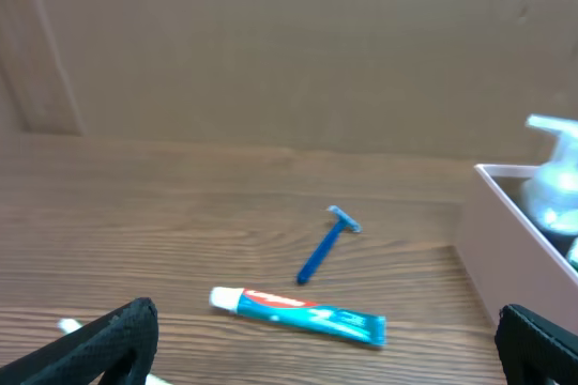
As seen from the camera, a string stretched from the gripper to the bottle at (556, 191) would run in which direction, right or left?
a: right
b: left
a

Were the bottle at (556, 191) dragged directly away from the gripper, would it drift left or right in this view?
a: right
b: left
a

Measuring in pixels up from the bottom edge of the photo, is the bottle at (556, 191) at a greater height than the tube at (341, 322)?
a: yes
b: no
a

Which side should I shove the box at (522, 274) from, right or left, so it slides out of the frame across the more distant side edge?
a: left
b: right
b

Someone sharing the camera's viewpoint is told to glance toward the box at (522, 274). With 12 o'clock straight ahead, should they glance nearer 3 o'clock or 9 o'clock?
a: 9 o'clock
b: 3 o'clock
b

